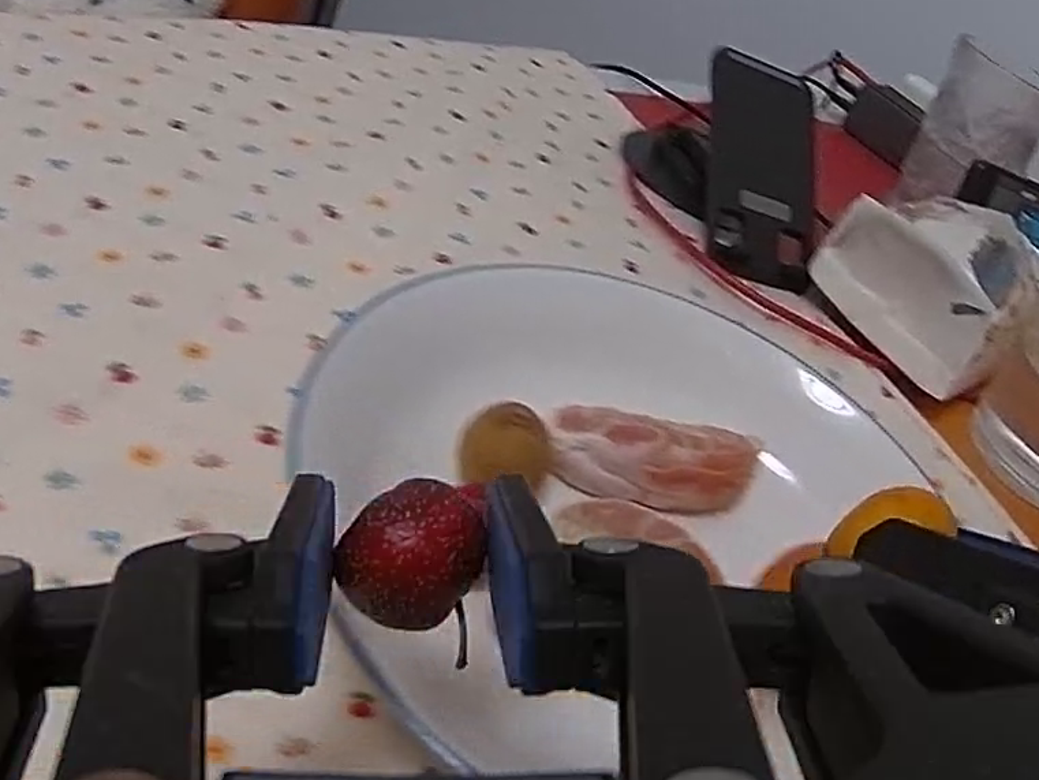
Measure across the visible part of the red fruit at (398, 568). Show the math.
Actual size ≈ 2.2 cm
Edges: (359, 608), (466, 501)
Size in pixels = √((466 - 359)² + (608 - 501)²) = 151 px
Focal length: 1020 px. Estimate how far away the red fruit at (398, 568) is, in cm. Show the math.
Depth = focal length × actual size / size in pixels = 1020 × 2.2 / 151 = 14.9 cm
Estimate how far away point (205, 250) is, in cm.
33.9
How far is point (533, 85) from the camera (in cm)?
55.9
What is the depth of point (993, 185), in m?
0.507
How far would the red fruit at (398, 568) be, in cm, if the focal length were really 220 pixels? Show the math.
Depth = focal length × actual size / size in pixels = 220 × 2.2 / 151 = 3.2 cm
